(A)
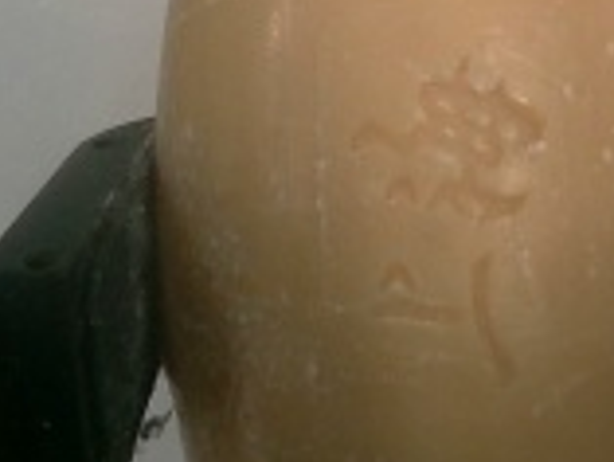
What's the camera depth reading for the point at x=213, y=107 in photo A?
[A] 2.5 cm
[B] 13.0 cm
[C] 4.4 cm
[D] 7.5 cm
D
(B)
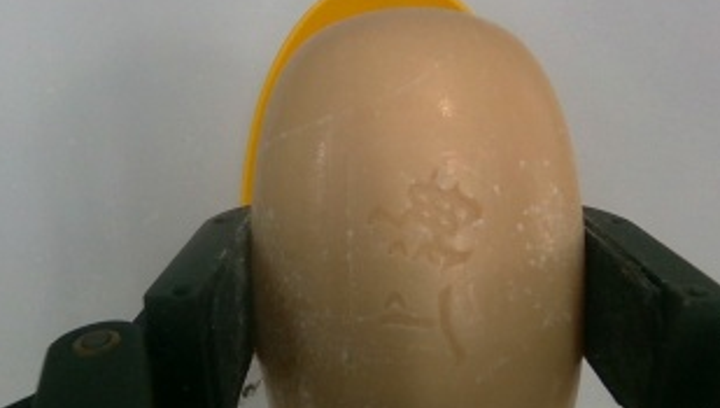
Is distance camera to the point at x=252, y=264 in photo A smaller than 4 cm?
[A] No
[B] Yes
A
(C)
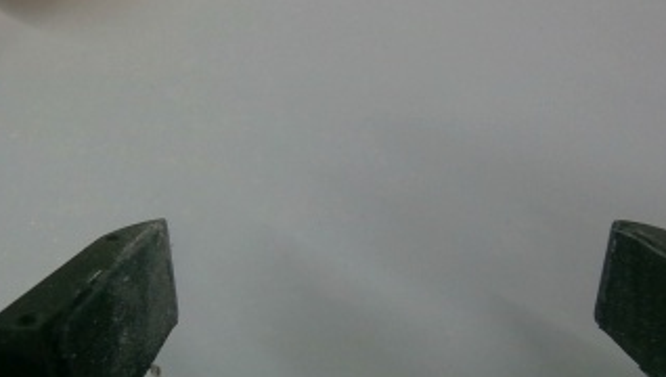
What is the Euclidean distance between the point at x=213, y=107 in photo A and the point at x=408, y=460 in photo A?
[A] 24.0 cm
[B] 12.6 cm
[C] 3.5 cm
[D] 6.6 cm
C
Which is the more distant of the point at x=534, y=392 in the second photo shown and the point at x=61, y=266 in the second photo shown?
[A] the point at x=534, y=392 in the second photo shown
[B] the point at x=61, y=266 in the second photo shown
B
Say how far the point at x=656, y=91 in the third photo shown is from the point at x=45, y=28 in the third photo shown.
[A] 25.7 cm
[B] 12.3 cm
A
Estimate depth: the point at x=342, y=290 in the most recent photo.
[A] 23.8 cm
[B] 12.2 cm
B
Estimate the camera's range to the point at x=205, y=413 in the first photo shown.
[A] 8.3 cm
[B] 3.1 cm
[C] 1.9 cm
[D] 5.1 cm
A
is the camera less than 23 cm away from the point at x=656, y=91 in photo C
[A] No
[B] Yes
B
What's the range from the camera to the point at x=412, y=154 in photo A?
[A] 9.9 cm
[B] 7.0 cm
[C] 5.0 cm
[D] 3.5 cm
B
